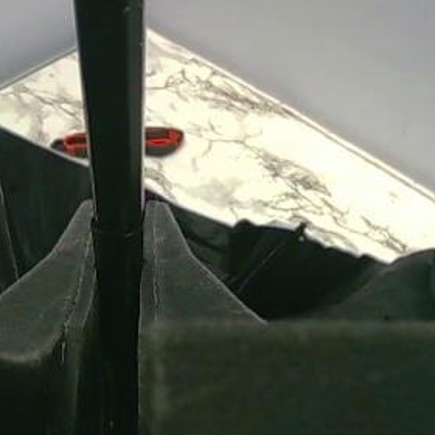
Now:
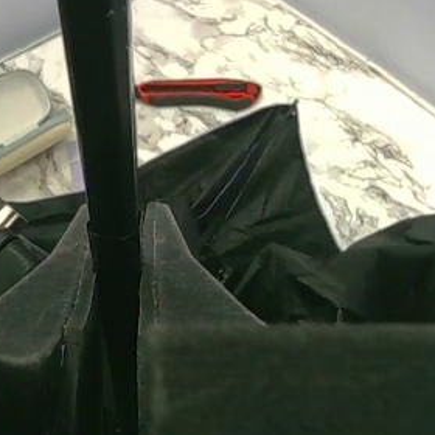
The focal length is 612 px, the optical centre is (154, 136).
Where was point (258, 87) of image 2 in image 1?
[180, 133]
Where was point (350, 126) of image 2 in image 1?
[269, 163]
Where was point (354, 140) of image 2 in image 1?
[275, 175]
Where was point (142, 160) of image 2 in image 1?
hidden
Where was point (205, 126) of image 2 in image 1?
hidden
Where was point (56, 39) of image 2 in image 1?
out of view
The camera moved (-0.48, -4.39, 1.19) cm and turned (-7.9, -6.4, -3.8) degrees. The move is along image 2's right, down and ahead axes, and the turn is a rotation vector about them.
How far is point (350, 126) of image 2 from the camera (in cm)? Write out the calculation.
Same point in image 1: (269, 163)
Lens distortion: small
Without the rotation = (269, 163) rotated by (7.9, 6.4, 3.8) degrees = (343, 88)
Shift in y = 88 - 126 = -38 px
Pixels from centre = 88 - 136 = -48 px
Depth = (focal length × move down - pixels from centre × move ahead) / shift = (612 × (-4.39) - (-48) × 1.19) / (-38) = (-2686.68 - (-57.12)) / (-38) = -2629.56 / (-38) = 69.2 cm
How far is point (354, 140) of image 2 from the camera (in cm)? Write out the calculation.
Same point in image 1: (275, 175)
Lens distortion: small
Without the rotation = (275, 175) rotated by (7.9, 6.4, 3.8) degrees = (348, 101)
Shift in y = 101 - 140 = -39 px
Pixels from centre = 101 - 136 = -35 px
Depth = (focal length × move down - pixels from centre × move ahead) / shift = (612 × (-4.39) - (-35) × 1.19) / (-39) = (-2686.68 - (-41.65)) / (-39) = -2645.03 / (-39) = 67.8 cm
